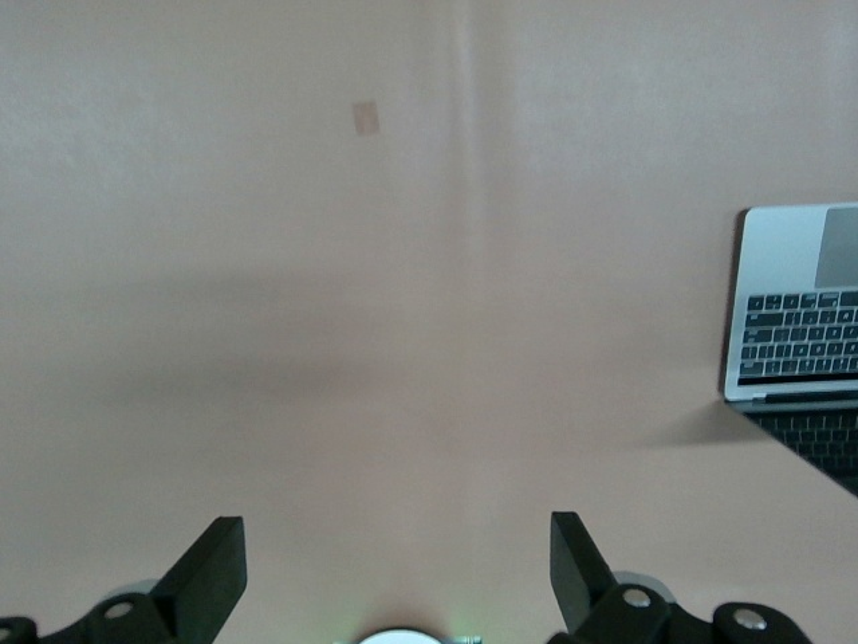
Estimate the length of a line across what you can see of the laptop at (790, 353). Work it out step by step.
Real size ≈ 24.0 cm
Endpoints: (790, 205), (790, 447)
Size in the image = 447 - 205 = 242 px
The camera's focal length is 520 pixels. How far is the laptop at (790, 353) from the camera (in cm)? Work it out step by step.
Depth = focal length × real size / size in the image = 520 × 24.0 / 242 = 51.6 cm
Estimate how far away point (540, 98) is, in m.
0.492
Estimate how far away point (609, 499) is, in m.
0.616
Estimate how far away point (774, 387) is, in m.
0.578
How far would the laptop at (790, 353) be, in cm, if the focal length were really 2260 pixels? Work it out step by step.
Depth = focal length × real size / size in the image = 2260 × 24.0 / 242 = 224.1 cm
